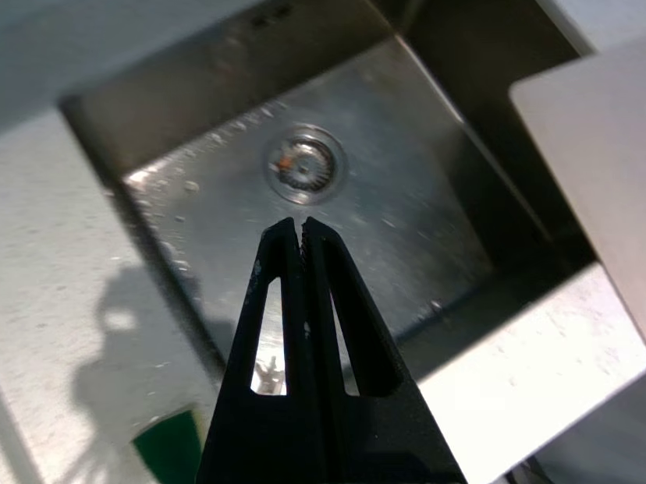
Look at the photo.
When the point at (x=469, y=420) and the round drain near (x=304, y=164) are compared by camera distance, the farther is the round drain near (x=304, y=164).
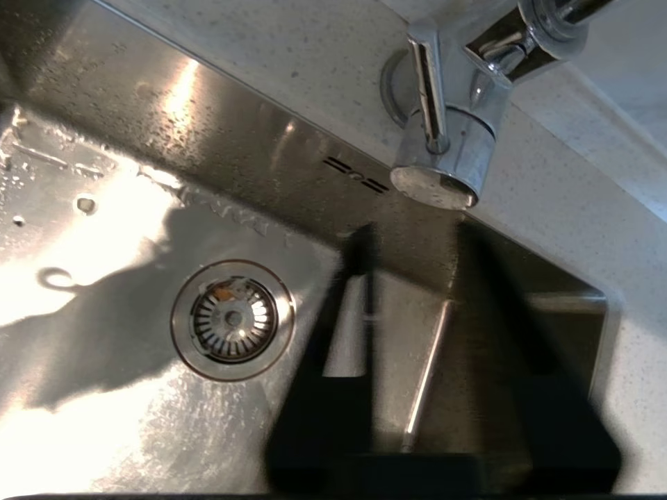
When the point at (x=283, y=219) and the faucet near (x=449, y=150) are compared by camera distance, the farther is the point at (x=283, y=219).
